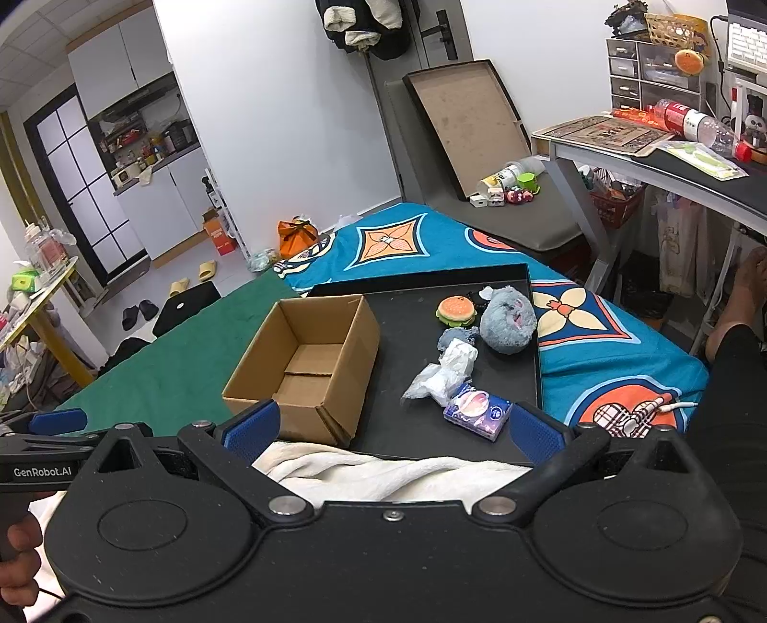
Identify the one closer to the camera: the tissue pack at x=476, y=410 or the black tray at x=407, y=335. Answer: the tissue pack
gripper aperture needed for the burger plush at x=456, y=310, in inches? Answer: 2.4 inches
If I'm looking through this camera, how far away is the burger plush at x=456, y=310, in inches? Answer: 21.3 inches
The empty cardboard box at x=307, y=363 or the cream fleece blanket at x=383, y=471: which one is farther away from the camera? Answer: the empty cardboard box
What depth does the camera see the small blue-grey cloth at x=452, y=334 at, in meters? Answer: 0.524 meters
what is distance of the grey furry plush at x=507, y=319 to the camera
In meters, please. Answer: 0.464 meters
